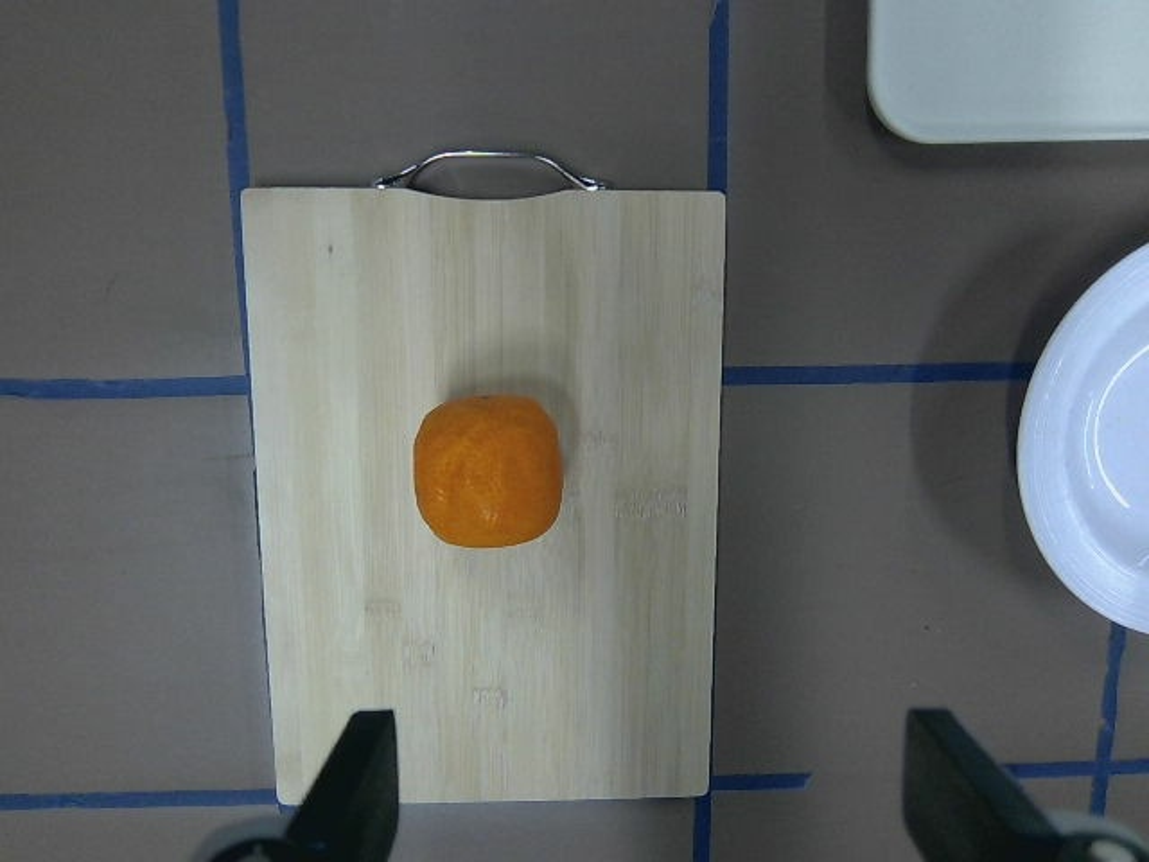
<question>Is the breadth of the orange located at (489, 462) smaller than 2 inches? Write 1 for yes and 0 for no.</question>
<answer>0</answer>
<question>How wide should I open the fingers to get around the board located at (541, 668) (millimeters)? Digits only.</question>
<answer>241</answer>
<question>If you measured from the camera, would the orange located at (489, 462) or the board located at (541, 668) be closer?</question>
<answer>orange</answer>
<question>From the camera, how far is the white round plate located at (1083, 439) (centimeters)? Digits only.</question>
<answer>44</answer>
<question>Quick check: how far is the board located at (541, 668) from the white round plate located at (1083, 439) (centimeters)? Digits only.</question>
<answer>32</answer>
